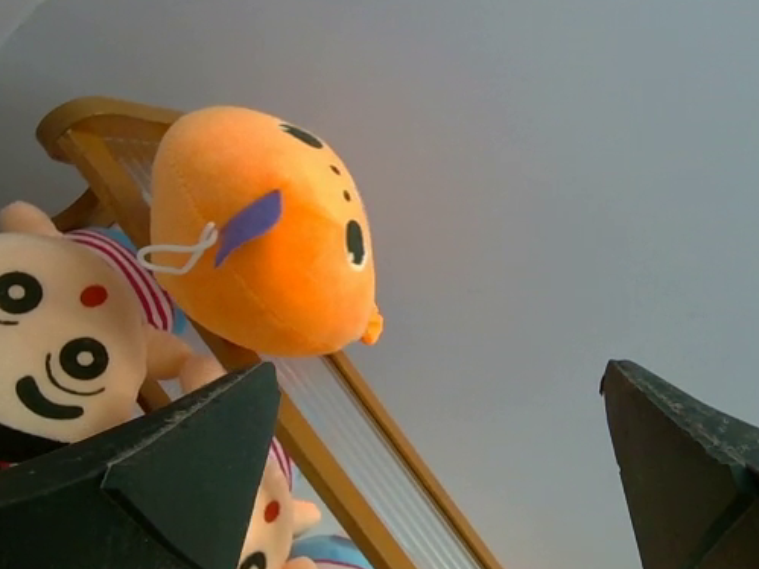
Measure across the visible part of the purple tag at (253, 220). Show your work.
Real span ~ 2.7 cm
Edges: (219, 245), (281, 201)
Span in the image = sqrt((281 - 219)**2 + (245 - 201)**2) = 76 px
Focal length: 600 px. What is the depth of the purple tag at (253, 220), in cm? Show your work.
Distance = focal length * real span / span in the image = 600 * 2.7 / 76 = 21.3 cm
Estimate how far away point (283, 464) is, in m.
0.339
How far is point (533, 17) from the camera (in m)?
0.395
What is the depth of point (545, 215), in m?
0.480
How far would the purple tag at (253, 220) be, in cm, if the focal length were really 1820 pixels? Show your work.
Distance = focal length * real span / span in the image = 1820 * 2.7 / 76 = 64.7 cm
